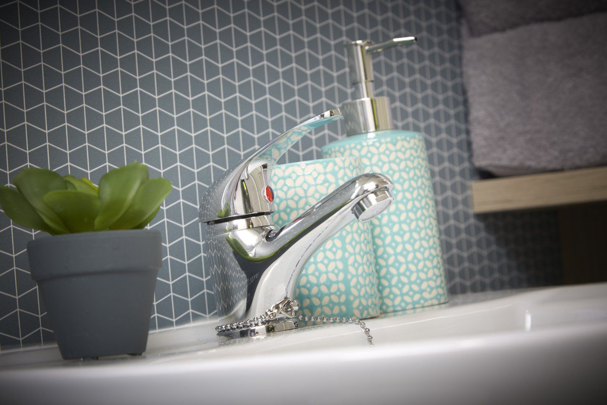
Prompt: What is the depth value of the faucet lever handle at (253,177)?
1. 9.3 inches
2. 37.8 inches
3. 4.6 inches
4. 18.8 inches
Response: 4

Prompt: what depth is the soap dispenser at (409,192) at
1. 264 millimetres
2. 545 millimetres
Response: 2

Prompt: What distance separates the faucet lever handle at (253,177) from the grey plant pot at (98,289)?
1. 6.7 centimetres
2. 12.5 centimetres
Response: 2

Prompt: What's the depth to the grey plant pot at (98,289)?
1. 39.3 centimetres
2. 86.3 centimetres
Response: 1

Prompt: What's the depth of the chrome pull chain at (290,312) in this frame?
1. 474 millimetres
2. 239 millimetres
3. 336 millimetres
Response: 1

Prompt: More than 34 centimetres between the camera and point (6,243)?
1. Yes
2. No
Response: 1

